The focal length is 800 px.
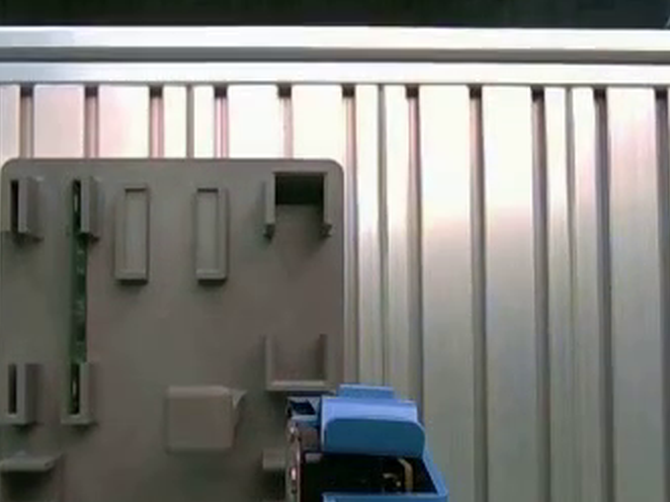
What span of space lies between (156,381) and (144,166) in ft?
0.424

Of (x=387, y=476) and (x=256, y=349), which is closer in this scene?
(x=387, y=476)

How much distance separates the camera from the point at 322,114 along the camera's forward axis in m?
0.510

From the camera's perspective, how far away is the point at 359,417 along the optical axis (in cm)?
12.2

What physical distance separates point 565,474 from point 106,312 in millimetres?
298

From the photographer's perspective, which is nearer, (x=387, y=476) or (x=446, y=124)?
(x=387, y=476)

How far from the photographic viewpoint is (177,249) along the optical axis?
0.479 meters

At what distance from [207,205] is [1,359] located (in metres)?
0.153

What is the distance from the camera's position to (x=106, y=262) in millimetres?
476

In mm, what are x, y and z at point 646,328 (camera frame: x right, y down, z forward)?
(195, 50, 505)

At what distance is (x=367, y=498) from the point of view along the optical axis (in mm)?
114

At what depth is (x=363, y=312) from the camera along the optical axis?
0.493 metres

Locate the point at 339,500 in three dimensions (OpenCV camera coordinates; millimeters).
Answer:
(1, 36, 114)

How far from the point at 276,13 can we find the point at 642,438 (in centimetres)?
106.9

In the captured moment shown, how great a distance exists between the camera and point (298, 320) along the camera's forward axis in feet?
1.577

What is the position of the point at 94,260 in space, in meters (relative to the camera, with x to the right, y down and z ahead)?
(-0.144, 0.006, 0.475)

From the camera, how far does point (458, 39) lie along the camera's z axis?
522 millimetres

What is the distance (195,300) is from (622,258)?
0.876ft

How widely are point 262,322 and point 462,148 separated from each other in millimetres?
166

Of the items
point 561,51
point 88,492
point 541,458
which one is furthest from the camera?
point 561,51

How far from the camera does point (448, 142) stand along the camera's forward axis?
51.3 cm

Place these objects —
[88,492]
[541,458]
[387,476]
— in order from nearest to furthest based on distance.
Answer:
[387,476], [88,492], [541,458]

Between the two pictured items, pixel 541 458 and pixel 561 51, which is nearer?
pixel 541 458
